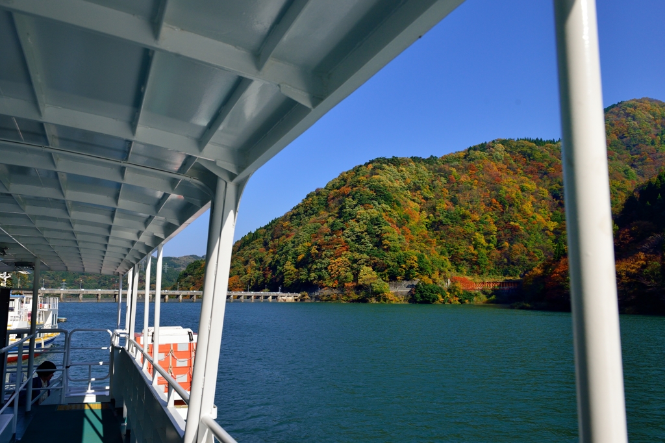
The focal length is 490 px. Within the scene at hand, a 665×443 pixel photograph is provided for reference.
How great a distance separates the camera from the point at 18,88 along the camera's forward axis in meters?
2.05

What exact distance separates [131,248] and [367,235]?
6149cm

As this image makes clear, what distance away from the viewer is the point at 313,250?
68.9 metres

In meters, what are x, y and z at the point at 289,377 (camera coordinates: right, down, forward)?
(-1.69, 6.20, 19.45)

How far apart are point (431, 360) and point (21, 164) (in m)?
21.9

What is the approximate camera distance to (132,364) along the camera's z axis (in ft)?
15.8

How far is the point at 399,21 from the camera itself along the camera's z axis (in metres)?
1.33

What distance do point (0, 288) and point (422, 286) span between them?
190 feet

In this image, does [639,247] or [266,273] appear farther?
[266,273]

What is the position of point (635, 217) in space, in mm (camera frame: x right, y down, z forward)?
(23428, -326, 37875)

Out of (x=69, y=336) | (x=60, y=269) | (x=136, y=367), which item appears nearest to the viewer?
(x=136, y=367)

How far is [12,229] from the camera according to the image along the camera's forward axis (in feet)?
15.8

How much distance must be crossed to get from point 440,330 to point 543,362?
11632mm

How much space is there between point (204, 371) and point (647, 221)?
41.9 m

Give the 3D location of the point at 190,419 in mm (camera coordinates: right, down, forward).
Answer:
(-759, 1062, 2621)

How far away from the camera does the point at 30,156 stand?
2.88 m

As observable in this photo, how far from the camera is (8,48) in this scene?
5.82 ft

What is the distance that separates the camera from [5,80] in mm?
1993

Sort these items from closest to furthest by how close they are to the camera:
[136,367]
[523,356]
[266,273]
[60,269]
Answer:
[136,367] → [60,269] → [523,356] → [266,273]

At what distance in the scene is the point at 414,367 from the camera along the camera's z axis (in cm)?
2092

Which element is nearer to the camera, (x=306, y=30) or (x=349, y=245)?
(x=306, y=30)

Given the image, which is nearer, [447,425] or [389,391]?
[447,425]

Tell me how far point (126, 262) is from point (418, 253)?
5769cm
